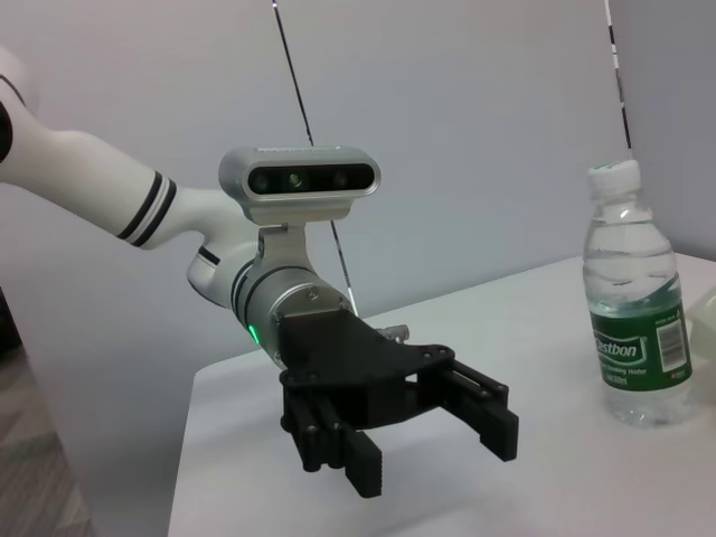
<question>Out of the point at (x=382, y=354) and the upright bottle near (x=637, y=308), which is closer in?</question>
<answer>point at (x=382, y=354)</answer>
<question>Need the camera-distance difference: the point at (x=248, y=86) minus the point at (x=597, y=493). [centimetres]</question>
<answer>39.4</answer>
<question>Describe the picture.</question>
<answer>A white robot arm with a black two-fingered gripper and a silver camera reaches over a white table where a labelled plastic water bottle stands.</answer>
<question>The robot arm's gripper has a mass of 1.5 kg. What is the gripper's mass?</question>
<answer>The gripper's mass is 1.5 kg.</answer>
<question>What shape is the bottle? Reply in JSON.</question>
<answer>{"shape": "cylindrical"}</answer>
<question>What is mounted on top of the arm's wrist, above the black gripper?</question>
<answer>It is a silver camera with a dark front panel.</answer>
